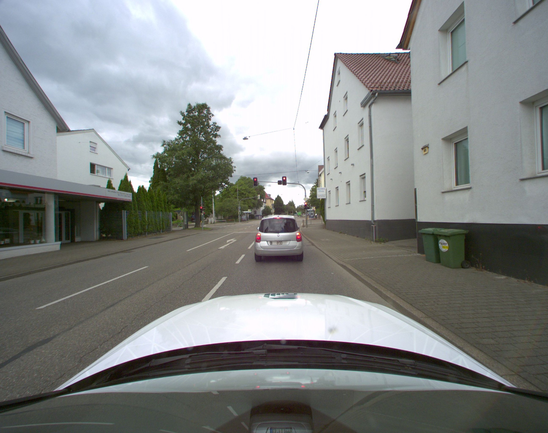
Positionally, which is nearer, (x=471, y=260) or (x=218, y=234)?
(x=471, y=260)

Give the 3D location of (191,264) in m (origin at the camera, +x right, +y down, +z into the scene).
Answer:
(-2.85, 1.59, 6.72)

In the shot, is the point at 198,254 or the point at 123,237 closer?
the point at 198,254

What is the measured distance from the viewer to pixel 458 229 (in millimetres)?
5052

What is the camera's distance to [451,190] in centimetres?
552

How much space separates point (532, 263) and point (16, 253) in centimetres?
1645

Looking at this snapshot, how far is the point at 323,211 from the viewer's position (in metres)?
19.9

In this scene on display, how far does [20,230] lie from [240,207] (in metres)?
38.8

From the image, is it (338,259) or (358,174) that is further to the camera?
(358,174)

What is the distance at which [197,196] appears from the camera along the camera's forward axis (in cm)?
2808

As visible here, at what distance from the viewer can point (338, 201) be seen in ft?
51.2

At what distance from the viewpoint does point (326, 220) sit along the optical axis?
19.3 m

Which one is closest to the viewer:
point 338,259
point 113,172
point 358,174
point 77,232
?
point 338,259

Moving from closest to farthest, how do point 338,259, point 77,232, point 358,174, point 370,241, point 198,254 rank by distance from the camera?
point 338,259
point 198,254
point 370,241
point 358,174
point 77,232

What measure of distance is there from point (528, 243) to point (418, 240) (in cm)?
293

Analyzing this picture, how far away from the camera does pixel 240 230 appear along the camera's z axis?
2385 centimetres

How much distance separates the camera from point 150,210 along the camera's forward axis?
18.2 metres

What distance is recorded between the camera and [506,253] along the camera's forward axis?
4.22m

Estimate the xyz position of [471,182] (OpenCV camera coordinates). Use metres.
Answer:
(4.68, -0.78, 4.96)

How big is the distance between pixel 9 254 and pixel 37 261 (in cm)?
175

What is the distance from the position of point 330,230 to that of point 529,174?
13.5m

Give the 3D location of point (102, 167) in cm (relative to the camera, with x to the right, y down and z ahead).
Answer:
(-2394, -638, 2798)

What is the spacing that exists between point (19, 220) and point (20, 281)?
353 inches
